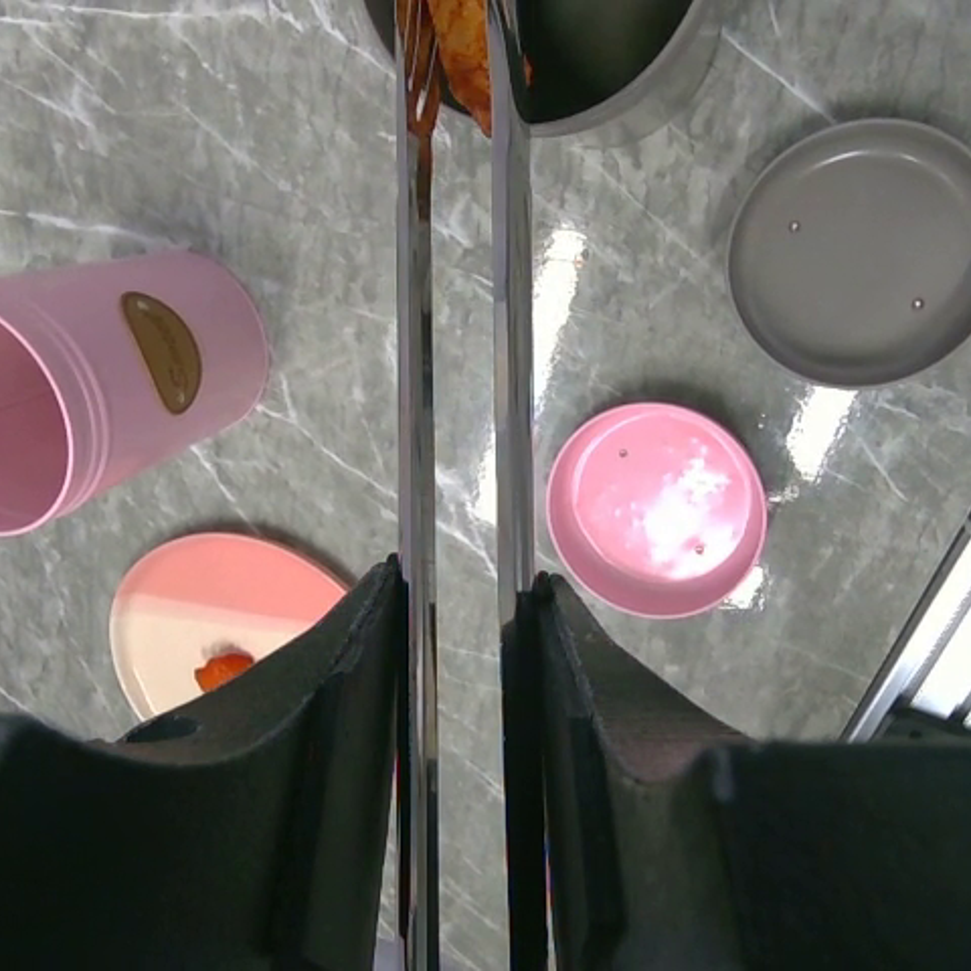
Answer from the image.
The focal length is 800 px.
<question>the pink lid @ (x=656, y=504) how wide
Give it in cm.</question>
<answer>~11.0 cm</answer>
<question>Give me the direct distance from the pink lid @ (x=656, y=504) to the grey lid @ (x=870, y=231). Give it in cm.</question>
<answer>~16.3 cm</answer>
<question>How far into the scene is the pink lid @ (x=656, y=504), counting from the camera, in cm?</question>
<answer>~41.7 cm</answer>
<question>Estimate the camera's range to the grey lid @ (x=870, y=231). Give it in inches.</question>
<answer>~13.9 in</answer>
